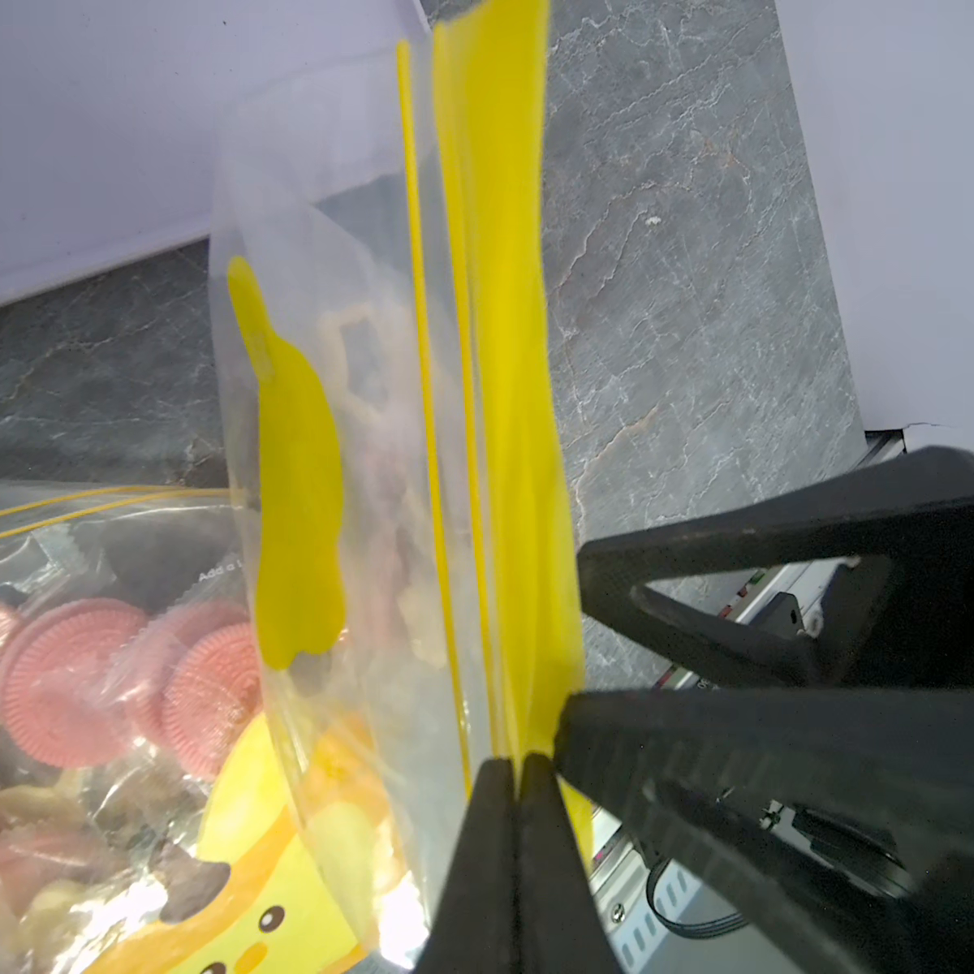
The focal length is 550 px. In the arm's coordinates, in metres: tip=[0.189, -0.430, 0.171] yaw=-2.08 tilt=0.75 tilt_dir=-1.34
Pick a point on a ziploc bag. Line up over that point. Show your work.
Ziploc bag: pixel (1, 782)
Spot straight below the gripper: (291, 618)
Offset right in the image ≈ -0.082 m
Offset up in the image ≈ -0.025 m
Image right, in the arm's axes = (cos(yaw), sin(yaw)) = (cos(-2.08), sin(-2.08)) = (-0.487, -0.873)
Image up, in the arm's axes = (-sin(yaw), cos(yaw)) = (0.873, -0.487)
Move = offset right × image right + offset up × image up = -0.082 × (-0.487, -0.873) + (-0.025) × (0.873, -0.487) = (0.018, 0.084) m
Target = tip + move = (0.189, -0.430) + (0.018, 0.084) = (0.207, -0.346) m
Length of the move = √(0.018² + 0.084²) = 0.086 m
Already lined up (within 0.02 m)? 0.086 ≥ 0.02, so no
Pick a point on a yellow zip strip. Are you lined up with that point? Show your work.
Yellow zip strip: pixel (141, 498)
Spot straight below the gripper: (291, 618)
Offset right in the image ≈ -0.050 m
Offset up in the image ≈ 0.045 m
Image right, in the arm's axes = (cos(yaw), sin(yaw)) = (cos(-2.08), sin(-2.08)) = (-0.487, -0.873)
Image up, in the arm's axes = (-sin(yaw), cos(yaw)) = (0.873, -0.487)
Move = offset right × image right + offset up × image up = -0.050 × (-0.487, -0.873) + 0.045 × (0.873, -0.487) = (0.064, 0.022) m
Target = tip + move = (0.189, -0.430) + (0.064, 0.022) = (0.253, -0.408) m
Length of the move = √(0.064² + 0.022²) = 0.068 m
Lined up (within 0.02 m)? 0.068 ≥ 0.02, so no
